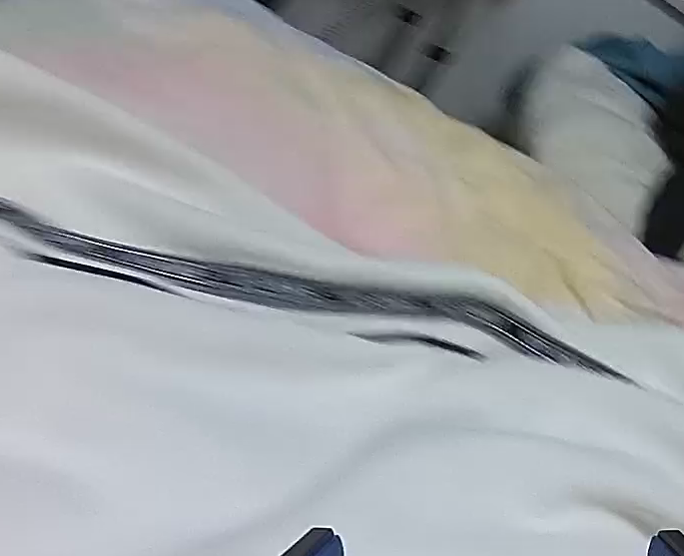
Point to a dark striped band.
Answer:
(258,284)

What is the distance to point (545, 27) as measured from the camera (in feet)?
5.610

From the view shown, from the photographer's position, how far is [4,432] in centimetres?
23.6

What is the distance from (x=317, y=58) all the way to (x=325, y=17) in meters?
1.214

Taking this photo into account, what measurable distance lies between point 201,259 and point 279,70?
314 millimetres

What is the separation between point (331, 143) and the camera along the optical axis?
602 millimetres

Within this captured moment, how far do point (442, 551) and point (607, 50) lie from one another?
4.772 feet

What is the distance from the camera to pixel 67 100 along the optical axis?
38.0 centimetres

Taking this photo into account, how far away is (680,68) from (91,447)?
155.6 centimetres

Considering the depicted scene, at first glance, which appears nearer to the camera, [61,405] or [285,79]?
[61,405]

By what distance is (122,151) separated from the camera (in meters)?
0.387

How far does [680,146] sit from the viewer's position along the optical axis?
4.326 ft

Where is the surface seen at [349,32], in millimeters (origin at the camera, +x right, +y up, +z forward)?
(1, 589, 1732)

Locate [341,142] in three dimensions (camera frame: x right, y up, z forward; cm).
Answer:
(-0.3, 11.1, 60.9)

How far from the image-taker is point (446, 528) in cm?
31.3

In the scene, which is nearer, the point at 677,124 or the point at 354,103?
the point at 354,103

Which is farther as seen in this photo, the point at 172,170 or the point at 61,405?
the point at 172,170

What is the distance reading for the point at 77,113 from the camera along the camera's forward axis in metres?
0.381
